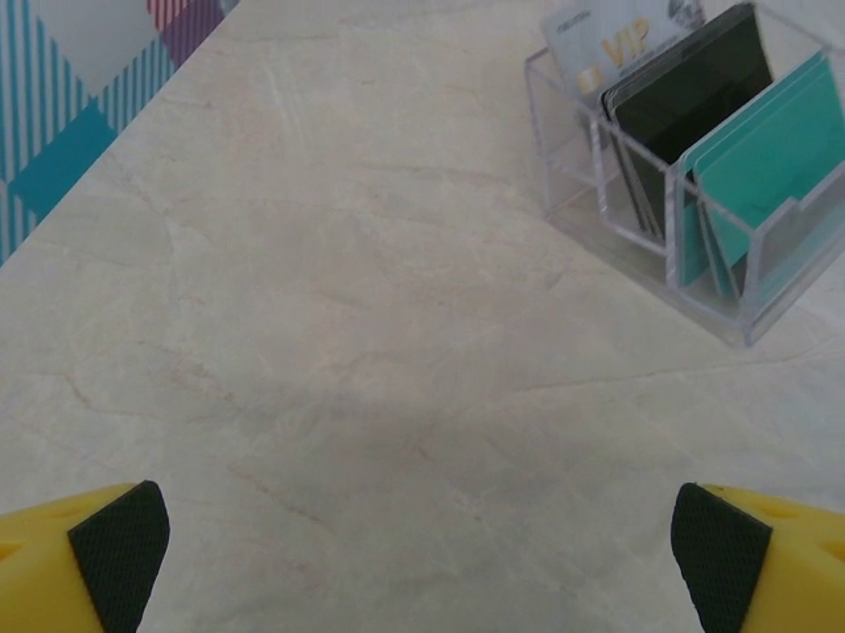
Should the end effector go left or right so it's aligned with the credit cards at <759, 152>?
right
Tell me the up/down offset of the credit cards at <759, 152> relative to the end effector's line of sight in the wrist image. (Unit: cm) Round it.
up by 5 cm
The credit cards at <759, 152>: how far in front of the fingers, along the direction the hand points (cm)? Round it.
12 cm
